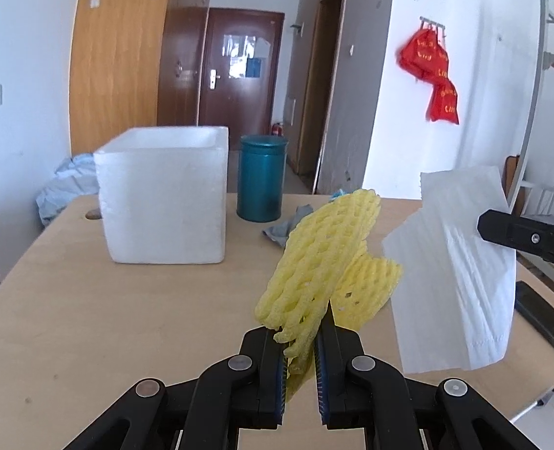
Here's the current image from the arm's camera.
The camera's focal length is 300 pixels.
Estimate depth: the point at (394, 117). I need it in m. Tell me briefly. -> Looks like 1.66 m.
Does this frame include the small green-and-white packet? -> no
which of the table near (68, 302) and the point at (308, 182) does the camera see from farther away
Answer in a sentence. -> The point at (308, 182) is more distant.
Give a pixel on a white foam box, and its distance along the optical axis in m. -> (165, 194), 0.35 m
